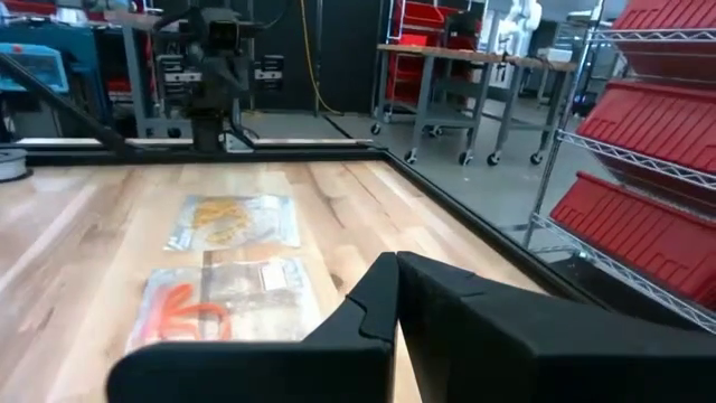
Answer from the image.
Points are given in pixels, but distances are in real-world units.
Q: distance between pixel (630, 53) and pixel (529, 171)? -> 231.0 centimetres.
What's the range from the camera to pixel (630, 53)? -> 114.0 centimetres.
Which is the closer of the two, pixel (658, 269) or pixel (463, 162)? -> Pixel (658, 269).
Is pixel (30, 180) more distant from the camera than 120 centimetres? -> Nope.
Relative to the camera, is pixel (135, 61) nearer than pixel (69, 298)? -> Nope.
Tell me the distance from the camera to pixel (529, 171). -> 333.0 centimetres.
